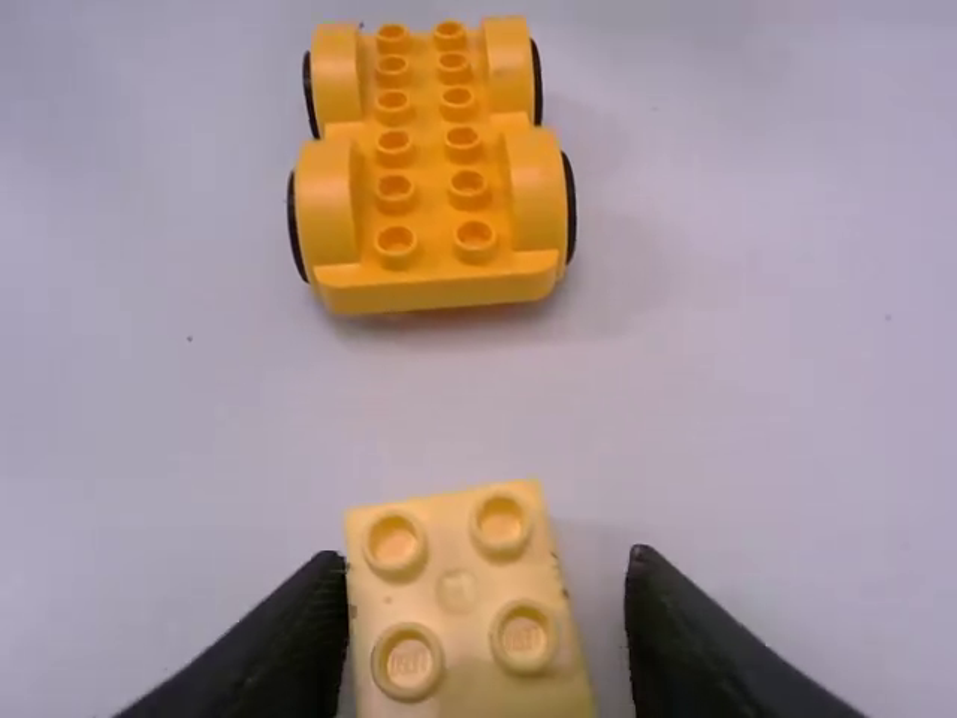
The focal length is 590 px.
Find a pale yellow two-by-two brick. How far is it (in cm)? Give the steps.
Pixel: (456, 614)
Opposite edges: (348, 617), (567, 597)
Size in the image = √((567 − 348)² + (617 − 597)²) = 220 px
Real size ≈ 3.1 cm
Distance from the camera = focal length × real size ÷ size in the image = 590 × 3.1 ÷ 220 = 8.3 cm
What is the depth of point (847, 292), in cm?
14.2
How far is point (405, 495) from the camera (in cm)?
11.4
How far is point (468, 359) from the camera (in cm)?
13.1
